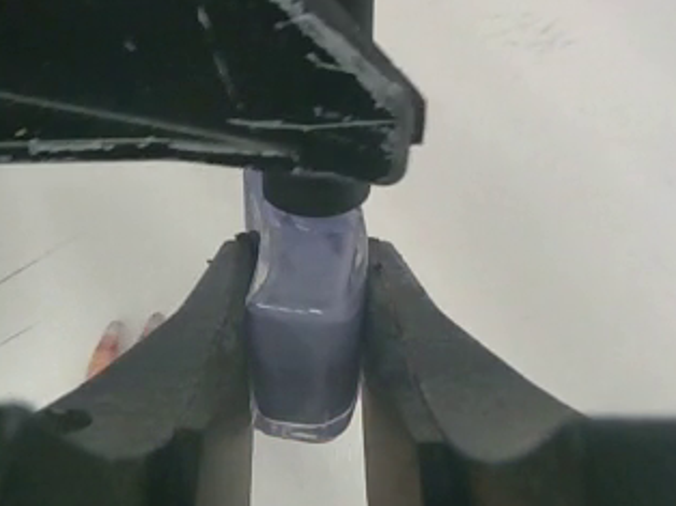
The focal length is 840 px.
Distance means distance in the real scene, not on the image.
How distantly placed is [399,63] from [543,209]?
155 mm

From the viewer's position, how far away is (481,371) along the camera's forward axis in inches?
3.59

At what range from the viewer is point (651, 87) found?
23.10 inches

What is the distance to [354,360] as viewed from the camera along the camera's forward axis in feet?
0.418

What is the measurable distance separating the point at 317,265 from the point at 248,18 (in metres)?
0.041

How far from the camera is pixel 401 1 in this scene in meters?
0.639

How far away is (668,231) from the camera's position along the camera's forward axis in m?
0.535

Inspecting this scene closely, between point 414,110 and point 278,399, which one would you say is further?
point 278,399

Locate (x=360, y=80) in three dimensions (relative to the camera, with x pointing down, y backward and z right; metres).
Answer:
(-0.020, -0.095, 0.003)

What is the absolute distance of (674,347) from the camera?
50.1 cm

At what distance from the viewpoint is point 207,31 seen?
0.301 ft

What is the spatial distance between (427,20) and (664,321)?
27.8 centimetres

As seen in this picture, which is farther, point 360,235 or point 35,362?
point 35,362

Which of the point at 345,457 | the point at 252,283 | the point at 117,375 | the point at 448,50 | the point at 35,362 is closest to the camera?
the point at 117,375

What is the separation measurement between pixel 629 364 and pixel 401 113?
43.9 centimetres

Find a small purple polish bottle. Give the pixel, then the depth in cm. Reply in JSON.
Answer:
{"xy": [308, 332], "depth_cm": 12.0}

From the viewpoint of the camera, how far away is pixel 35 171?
0.585 m

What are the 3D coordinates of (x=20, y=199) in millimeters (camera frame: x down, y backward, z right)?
(-38, -574, -220)
